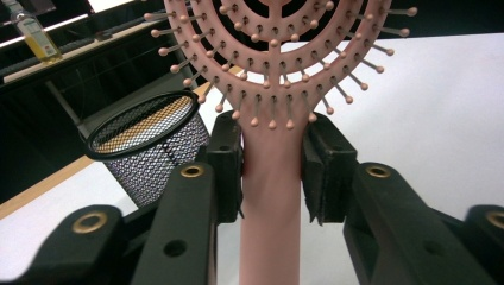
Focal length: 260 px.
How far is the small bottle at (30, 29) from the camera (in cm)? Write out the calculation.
True size ≈ 7.4 cm
Opposite edges: (23, 35), (39, 23)
Size in pixels = √((39 − 23)² + (35 − 23)²) = 20 px
Depth = focal length × true size ÷ size in pixels = 260 × 7.4 ÷ 20 = 96.2 cm
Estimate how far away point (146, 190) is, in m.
0.19
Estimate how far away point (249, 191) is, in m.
0.10
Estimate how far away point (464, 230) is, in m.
0.06
